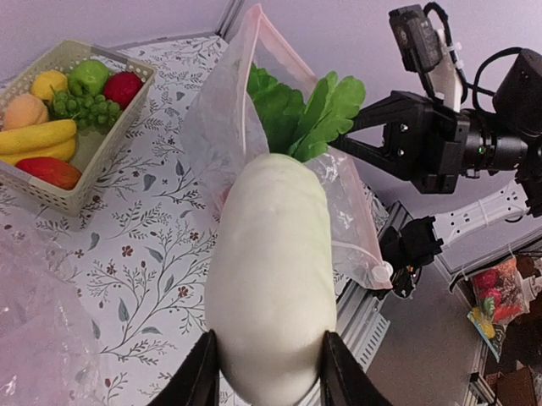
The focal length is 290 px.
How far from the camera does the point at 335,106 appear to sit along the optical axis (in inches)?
7.03

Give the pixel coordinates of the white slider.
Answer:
[383, 272]

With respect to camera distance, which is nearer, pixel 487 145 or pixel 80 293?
pixel 487 145

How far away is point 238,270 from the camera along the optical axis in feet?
0.329

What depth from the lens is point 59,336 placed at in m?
0.263

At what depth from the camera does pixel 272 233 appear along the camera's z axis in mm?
110

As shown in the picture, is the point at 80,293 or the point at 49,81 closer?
the point at 80,293

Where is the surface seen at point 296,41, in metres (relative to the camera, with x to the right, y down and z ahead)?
(0.077, -0.426, 0.695)

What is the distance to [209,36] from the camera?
732 millimetres

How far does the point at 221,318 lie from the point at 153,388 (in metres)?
0.306

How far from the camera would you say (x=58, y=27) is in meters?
0.396

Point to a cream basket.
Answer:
(80, 182)

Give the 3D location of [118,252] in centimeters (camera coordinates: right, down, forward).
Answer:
(-20.6, 7.3, 35.5)

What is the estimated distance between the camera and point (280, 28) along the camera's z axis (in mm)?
700

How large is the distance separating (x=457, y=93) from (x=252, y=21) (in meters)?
0.162

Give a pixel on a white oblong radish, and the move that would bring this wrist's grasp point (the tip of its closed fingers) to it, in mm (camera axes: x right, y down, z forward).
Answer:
[269,288], offset (0, -23, -2)

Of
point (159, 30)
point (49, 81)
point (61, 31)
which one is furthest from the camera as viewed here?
point (159, 30)

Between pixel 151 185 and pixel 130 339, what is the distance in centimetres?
23.4

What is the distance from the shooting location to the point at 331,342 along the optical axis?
0.272 ft

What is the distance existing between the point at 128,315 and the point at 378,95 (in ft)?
2.226
